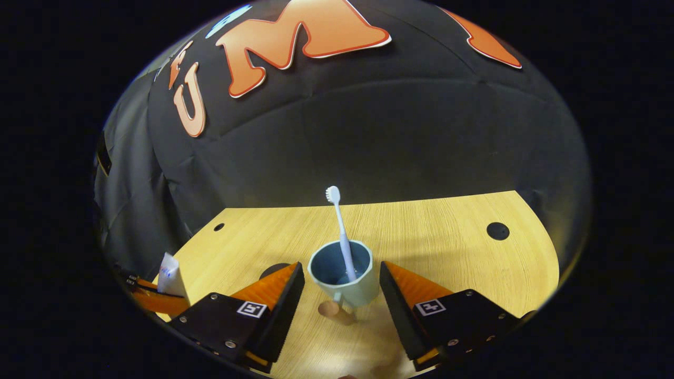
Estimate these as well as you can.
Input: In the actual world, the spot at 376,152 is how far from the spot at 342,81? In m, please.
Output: The straight-line distance between the spot at 376,152 and the spot at 342,81 is 0.164 metres.
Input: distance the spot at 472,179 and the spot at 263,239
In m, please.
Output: The 3D distance between the spot at 472,179 and the spot at 263,239 comes to 0.537 metres.
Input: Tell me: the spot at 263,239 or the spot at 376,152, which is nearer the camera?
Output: In this photo, of the spot at 263,239 and the spot at 376,152, the one closer to the camera is the spot at 376,152.
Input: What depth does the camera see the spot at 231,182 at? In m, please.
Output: The spot at 231,182 sits 0.522 metres from the camera.
